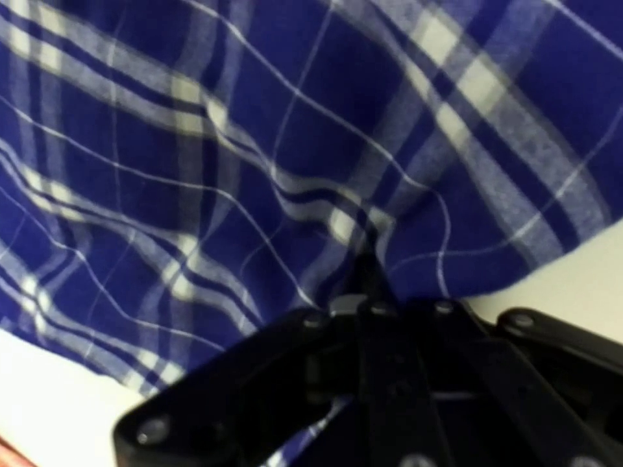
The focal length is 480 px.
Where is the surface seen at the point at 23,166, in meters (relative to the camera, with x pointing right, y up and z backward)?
(-0.121, 0.028, -0.196)

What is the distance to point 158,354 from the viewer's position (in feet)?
0.662

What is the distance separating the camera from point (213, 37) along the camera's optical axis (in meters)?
0.142

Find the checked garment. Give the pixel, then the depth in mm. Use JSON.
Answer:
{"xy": [161, 155], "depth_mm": 170}

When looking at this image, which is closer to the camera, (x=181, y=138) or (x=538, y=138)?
(x=538, y=138)

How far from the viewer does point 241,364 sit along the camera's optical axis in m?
0.102

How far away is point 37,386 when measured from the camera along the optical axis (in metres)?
0.328

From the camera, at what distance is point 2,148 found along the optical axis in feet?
0.663

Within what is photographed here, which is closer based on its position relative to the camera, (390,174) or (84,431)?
(390,174)

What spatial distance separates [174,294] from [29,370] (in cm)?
21.1

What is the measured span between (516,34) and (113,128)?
132 millimetres

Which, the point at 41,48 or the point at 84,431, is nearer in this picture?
the point at 41,48

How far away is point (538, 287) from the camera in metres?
0.164

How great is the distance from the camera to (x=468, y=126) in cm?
12.2

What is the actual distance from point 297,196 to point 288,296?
35mm

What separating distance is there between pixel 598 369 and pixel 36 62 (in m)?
0.196

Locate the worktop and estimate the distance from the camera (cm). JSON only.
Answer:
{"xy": [52, 402], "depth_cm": 32.9}

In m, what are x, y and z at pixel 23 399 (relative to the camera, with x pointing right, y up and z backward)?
(-0.211, -0.122, -0.343)

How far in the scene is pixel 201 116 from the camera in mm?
158
